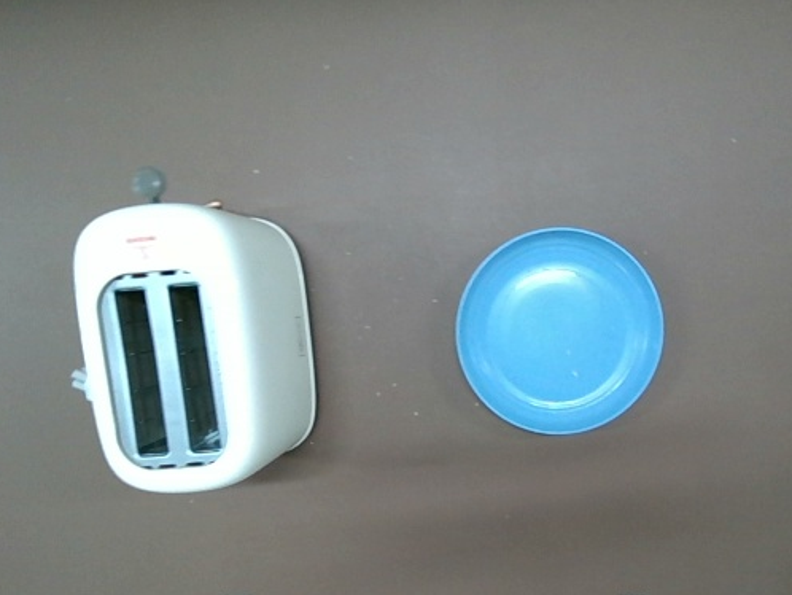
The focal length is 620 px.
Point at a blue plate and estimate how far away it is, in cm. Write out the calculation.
Location: (559, 330)
Edges: (457, 330), (662, 330)
Size in pixels = 662 - 457 = 205 px
Real size: about 19.8 cm
Distance = focal length * real size / size in pixels = 620 * 19.8 / 205 = 59.9 cm
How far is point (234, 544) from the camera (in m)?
0.652
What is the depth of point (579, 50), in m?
0.581
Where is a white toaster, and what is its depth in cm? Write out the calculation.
Location: (198, 381)
Edges: (194, 206), (194, 490)
Size in pixels = 490 - 206 = 284 px
Real size: about 21.6 cm
Distance = focal length * real size / size in pixels = 620 * 21.6 / 284 = 47.2 cm
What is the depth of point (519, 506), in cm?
63.9
